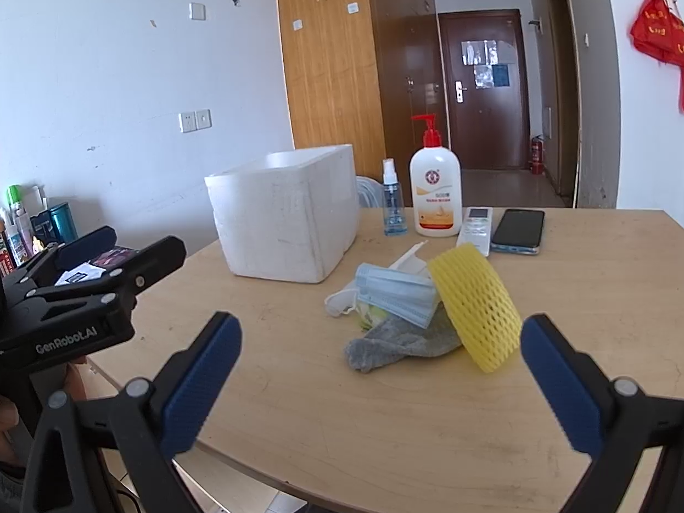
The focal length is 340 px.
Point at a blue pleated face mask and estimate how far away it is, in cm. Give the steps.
Position in the image: (411, 296)
Edges: (356, 272), (436, 307)
Span in the image = √((436 - 356)² + (307 - 272)²) = 87 px
True span ≈ 8.6 cm
Depth = focal length × true span / span in the image = 340 × 8.6 / 87 = 33.6 cm
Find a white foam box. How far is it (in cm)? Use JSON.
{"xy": [286, 210], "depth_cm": 41.8}
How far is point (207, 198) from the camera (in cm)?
137.9
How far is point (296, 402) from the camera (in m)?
0.254
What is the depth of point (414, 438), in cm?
21.1
